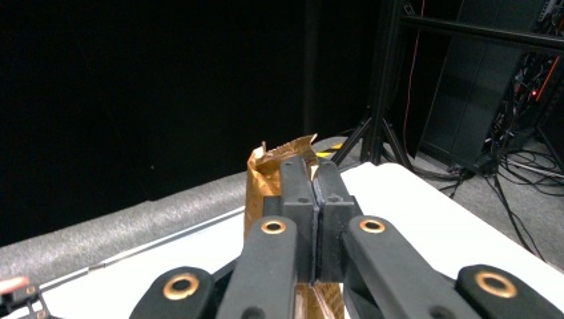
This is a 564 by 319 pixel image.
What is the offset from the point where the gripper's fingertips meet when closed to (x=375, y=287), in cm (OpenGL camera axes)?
(1.0, -1.9, 5.6)

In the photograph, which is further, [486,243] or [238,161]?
[238,161]

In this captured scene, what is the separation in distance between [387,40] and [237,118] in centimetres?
69.1

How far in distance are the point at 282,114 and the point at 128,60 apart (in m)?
0.684

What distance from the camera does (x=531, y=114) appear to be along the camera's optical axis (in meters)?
1.570

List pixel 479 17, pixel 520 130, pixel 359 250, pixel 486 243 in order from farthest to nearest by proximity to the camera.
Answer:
1. pixel 520 130
2. pixel 479 17
3. pixel 486 243
4. pixel 359 250

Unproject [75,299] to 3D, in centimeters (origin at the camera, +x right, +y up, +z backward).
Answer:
(-22.3, -15.2, -30.9)

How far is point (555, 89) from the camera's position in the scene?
1.499 m

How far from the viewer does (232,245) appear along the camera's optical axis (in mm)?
364

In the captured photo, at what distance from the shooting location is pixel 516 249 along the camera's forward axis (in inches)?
13.89

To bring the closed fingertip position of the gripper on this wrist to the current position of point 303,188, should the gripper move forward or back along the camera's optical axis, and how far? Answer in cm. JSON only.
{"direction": "back", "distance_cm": 2.5}

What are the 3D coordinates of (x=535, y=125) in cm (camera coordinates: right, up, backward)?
(142.4, 18.8, -161.0)

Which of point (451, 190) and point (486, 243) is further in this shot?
point (451, 190)

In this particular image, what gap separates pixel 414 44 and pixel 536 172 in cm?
97.9

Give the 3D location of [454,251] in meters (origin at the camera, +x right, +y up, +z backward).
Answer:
(0.209, -0.113, -0.348)

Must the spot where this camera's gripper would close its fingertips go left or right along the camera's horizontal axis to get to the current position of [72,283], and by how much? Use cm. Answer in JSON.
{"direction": "left", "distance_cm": 24.5}

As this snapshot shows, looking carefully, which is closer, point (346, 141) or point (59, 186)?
point (59, 186)

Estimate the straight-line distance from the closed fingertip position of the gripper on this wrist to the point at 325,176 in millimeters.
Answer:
19

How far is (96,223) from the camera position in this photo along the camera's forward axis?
121.3 centimetres

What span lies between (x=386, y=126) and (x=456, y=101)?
0.355 metres

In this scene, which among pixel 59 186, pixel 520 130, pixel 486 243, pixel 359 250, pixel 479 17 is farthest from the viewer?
pixel 520 130

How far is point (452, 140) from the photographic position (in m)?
1.452

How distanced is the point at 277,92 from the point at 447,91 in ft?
2.672

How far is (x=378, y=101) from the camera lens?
128.4cm

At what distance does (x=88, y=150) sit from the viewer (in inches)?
41.43

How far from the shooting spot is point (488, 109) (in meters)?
1.270

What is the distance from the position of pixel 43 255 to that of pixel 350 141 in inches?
53.12
